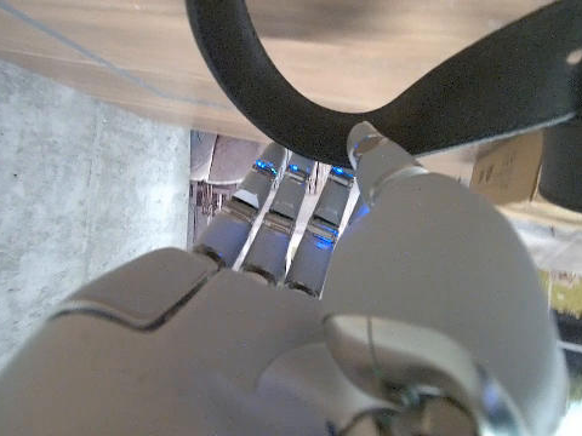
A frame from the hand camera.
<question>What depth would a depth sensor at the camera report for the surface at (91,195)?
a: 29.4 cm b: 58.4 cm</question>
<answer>b: 58.4 cm</answer>
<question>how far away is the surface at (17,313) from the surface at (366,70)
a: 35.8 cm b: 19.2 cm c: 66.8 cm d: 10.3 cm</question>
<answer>c: 66.8 cm</answer>
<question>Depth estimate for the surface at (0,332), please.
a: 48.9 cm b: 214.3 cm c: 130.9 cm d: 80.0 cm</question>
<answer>a: 48.9 cm</answer>
